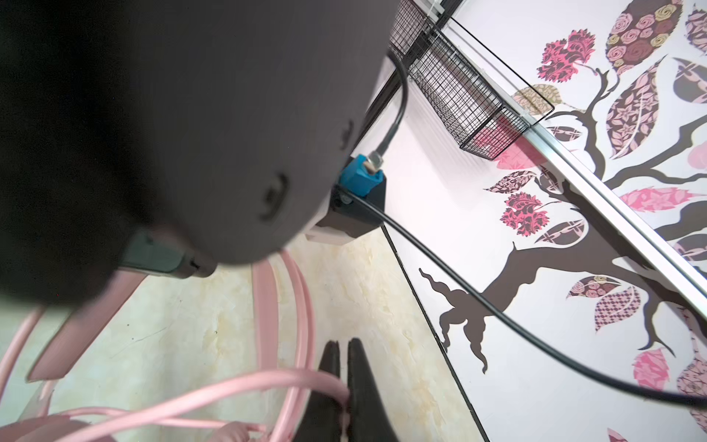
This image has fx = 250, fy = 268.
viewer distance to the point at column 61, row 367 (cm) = 15.5
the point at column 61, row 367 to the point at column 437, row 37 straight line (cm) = 80.6
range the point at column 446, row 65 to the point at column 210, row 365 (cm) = 75.7
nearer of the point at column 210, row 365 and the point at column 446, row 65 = point at column 210, row 365
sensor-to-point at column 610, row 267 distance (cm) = 42.6
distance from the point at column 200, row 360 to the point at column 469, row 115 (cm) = 68.9
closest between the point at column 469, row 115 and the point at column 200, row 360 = point at column 200, row 360
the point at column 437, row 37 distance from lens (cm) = 62.9
